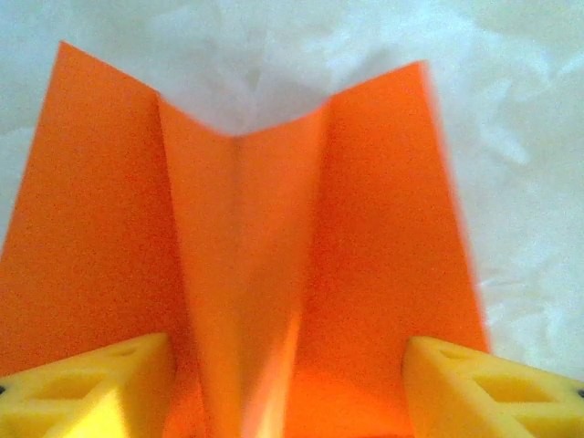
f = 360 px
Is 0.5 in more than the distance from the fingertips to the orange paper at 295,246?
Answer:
No
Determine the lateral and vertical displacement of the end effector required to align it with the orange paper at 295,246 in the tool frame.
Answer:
Right by 0.1 in / up by 0.9 in
